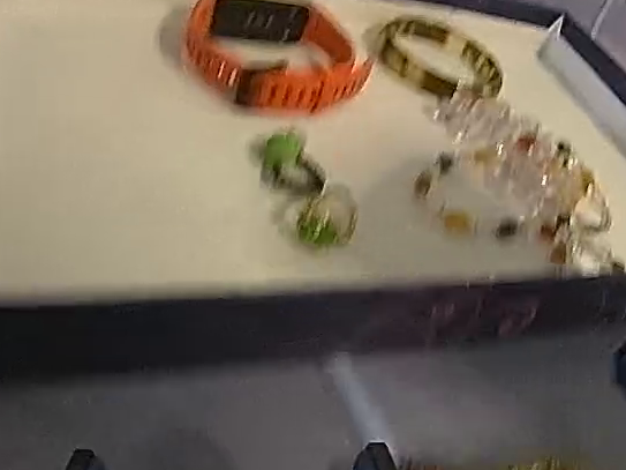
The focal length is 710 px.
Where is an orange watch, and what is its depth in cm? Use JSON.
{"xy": [225, 19], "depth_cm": 26.9}
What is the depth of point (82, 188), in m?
0.202
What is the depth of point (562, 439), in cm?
18.2
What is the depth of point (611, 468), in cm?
17.8
